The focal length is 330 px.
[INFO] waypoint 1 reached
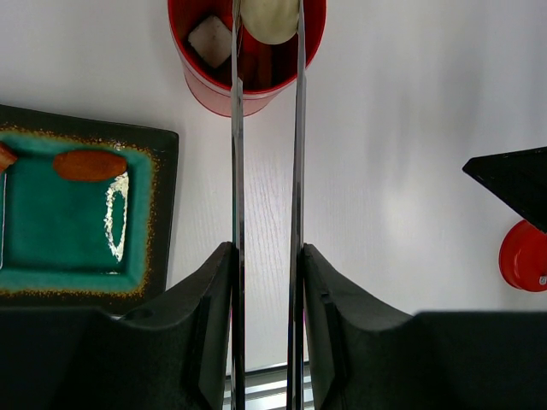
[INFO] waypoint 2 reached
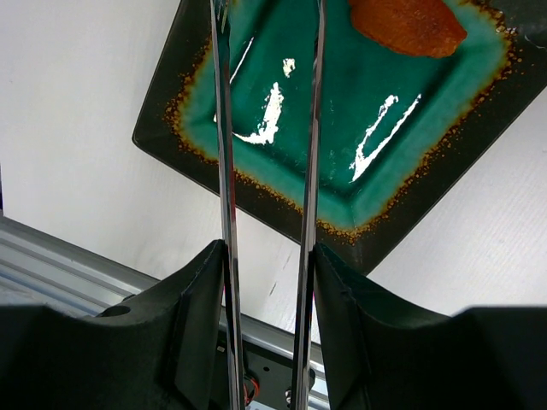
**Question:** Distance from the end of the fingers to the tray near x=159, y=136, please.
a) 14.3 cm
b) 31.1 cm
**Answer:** a

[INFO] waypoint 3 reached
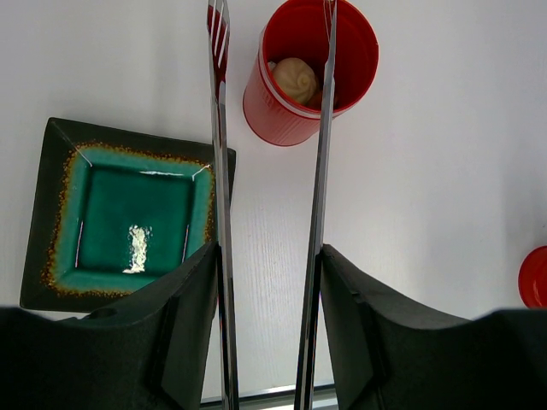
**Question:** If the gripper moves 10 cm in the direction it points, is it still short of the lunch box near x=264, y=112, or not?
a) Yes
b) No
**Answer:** a

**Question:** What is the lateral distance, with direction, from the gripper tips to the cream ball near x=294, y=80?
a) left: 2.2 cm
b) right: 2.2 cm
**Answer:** b

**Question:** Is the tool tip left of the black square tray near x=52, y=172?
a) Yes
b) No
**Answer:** b

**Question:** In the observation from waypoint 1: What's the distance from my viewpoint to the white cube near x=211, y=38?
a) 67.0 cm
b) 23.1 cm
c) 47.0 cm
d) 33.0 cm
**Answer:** d

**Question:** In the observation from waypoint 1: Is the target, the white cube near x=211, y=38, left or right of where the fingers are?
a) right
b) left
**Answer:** b

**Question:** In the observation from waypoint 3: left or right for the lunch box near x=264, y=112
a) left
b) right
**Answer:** a

